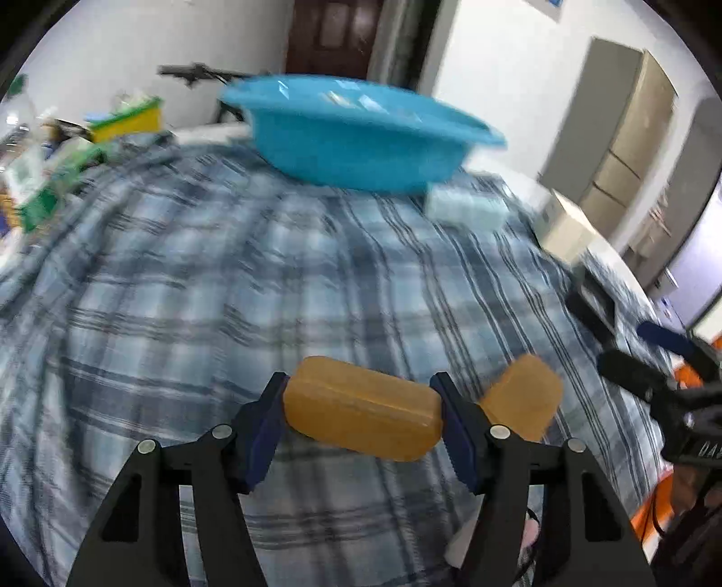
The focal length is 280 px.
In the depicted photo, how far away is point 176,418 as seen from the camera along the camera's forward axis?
0.110 metres

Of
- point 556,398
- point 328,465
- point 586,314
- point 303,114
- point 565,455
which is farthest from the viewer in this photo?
point 586,314

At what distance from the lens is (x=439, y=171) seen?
0.250m

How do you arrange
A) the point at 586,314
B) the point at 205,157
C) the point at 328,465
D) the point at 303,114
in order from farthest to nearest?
the point at 205,157
the point at 586,314
the point at 303,114
the point at 328,465

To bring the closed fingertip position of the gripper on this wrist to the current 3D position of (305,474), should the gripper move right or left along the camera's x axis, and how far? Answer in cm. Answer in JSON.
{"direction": "left", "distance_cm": 2.5}

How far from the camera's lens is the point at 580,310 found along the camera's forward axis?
0.200 m

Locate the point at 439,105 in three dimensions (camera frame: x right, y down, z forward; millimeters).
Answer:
(128, -322, 349)

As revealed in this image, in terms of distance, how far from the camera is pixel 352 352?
0.508 ft

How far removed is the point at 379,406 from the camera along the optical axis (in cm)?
9.0

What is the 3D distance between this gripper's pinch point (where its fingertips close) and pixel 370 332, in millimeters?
39

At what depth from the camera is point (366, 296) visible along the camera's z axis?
0.577ft

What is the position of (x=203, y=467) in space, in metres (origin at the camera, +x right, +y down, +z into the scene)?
(-0.042, 0.043, 0.056)

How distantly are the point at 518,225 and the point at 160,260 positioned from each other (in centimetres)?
38.6

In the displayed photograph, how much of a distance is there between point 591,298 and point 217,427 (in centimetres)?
33.7

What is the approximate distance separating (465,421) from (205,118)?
177.9cm

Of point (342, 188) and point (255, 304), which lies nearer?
point (255, 304)

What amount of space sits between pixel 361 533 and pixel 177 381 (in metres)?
0.120

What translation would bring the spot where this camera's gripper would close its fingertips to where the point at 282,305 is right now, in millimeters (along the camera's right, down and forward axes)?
(-47, -34, 35)

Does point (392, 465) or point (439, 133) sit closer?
point (392, 465)

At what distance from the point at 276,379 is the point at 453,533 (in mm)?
114

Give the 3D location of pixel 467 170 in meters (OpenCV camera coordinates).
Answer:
(0.171, -0.214, 0.383)

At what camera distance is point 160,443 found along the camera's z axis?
9.9 cm

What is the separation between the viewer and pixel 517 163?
1490 mm

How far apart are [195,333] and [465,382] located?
16.3 centimetres

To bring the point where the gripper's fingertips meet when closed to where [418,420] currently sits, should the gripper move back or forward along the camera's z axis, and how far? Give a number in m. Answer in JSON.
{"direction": "back", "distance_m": 0.042}

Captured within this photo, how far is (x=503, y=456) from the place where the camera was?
2.41 inches

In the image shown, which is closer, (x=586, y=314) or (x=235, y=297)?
(x=235, y=297)
